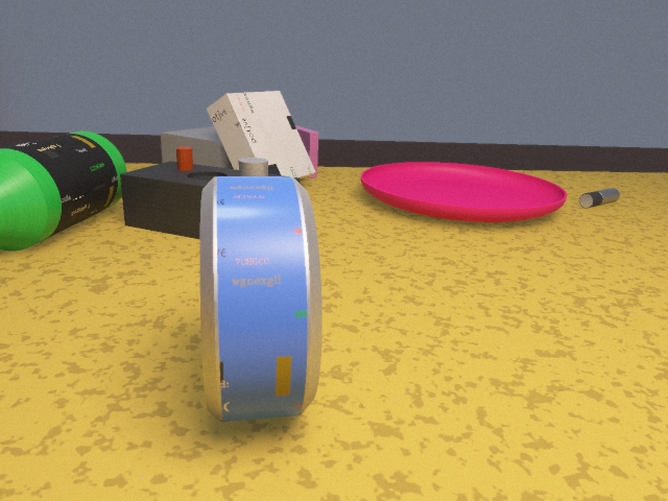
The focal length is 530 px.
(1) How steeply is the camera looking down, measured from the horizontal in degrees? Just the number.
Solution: 20
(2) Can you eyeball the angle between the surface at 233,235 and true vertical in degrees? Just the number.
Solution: 50
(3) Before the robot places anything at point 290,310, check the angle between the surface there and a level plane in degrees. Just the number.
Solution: 73
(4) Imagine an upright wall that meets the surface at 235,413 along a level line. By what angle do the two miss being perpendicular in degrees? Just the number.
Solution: 53
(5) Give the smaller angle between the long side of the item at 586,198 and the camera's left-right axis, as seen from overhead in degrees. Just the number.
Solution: 36
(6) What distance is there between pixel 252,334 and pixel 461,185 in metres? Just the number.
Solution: 0.44
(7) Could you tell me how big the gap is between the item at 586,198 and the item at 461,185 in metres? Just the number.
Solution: 0.03
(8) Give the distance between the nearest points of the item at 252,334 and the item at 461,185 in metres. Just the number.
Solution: 0.21
